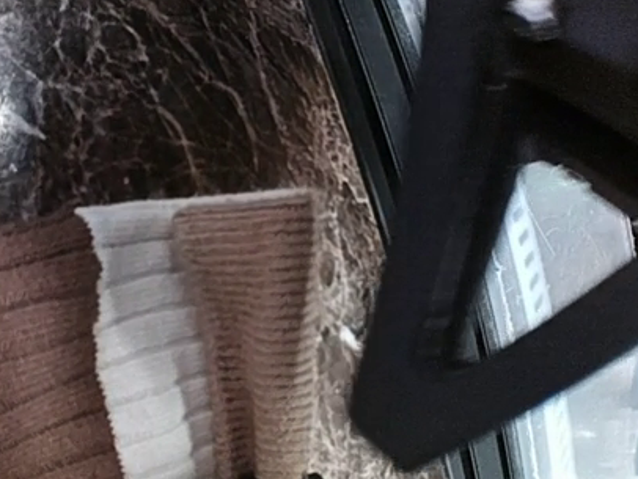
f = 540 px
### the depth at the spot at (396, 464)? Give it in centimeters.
Looks like 7.8 centimeters.

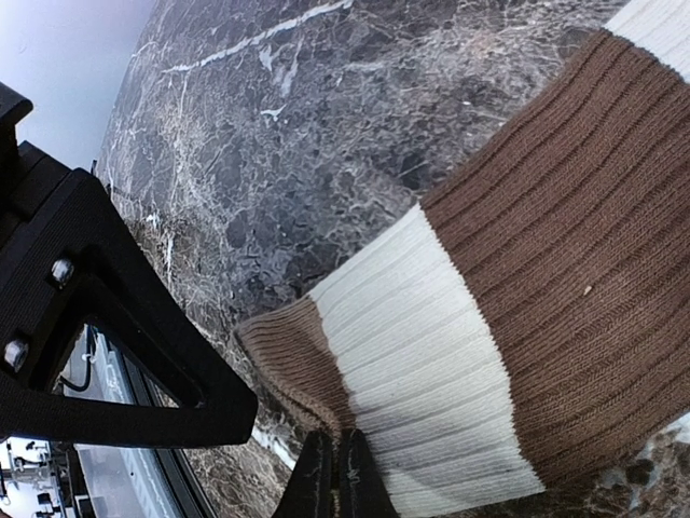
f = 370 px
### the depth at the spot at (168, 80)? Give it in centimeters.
Looks like 26.2 centimeters.

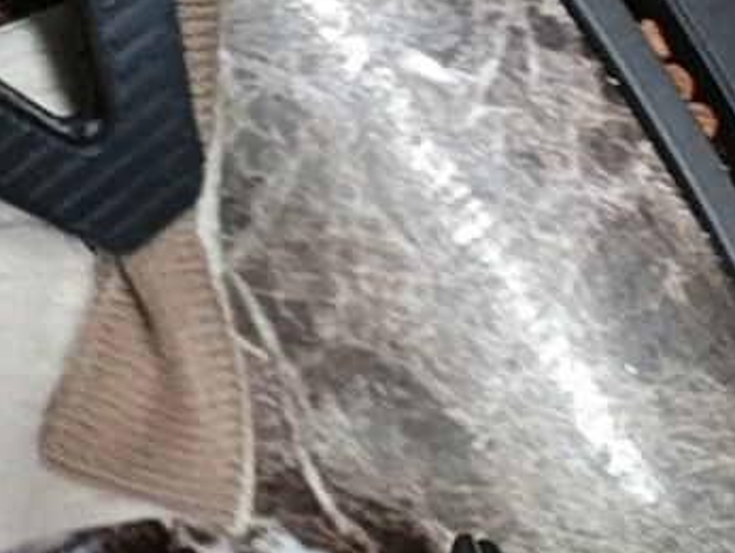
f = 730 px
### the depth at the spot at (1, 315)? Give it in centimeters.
Looks like 9.0 centimeters.

